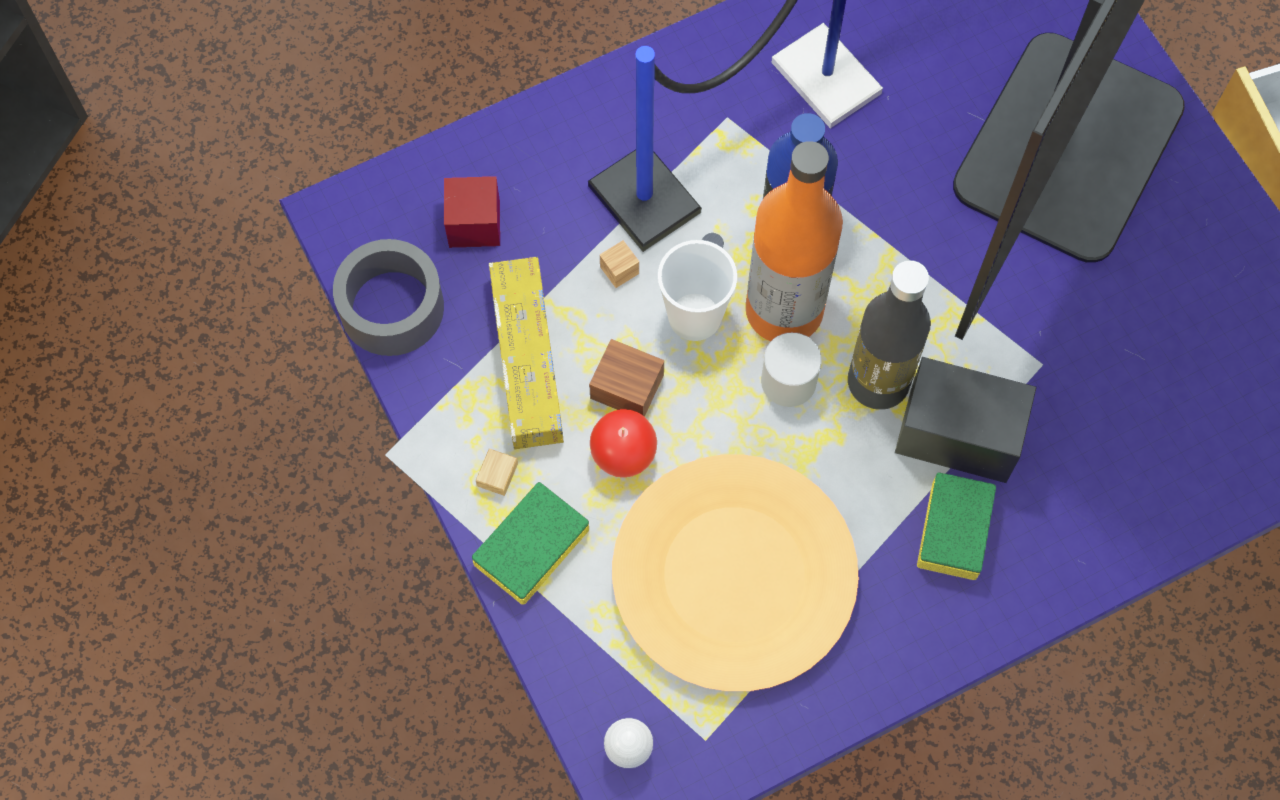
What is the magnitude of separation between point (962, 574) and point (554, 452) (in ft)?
1.29

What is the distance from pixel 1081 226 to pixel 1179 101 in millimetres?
177

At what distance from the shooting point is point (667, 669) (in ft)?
5.64

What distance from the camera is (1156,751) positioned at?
8.189 feet

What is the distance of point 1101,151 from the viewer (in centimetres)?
191.6

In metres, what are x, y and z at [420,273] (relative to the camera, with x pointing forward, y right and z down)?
(1.850, -0.210, -0.121)

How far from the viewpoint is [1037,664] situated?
2.54m

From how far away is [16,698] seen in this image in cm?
252.2

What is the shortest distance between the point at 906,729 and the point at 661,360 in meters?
0.90

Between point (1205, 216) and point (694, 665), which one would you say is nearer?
point (694, 665)

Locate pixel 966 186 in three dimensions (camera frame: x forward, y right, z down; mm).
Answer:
(1902, 321, -210)

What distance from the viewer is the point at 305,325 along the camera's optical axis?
2.72 m

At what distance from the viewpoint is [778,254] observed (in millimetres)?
1679

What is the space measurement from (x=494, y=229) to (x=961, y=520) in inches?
20.48

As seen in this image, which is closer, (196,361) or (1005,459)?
(1005,459)

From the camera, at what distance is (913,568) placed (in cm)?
176.9

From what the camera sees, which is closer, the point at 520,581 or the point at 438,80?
the point at 520,581
